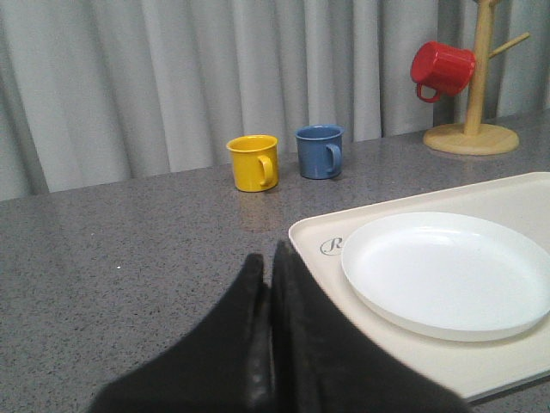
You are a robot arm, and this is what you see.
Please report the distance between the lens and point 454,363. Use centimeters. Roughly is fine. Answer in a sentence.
From where the picture was taken, point 454,363 is about 31cm away.
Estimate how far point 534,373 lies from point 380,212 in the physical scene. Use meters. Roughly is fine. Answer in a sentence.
As the crow flies, point 380,212 to point 534,373 is 0.26m.
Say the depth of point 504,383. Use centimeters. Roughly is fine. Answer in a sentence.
Point 504,383 appears at a camera distance of 28cm.
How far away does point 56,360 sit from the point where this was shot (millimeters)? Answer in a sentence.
From where the picture was taken, point 56,360 is about 347mm away.
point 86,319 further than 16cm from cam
yes
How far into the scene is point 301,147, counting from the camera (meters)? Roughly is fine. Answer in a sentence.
In this image, the depth of point 301,147 is roughly 0.65m.
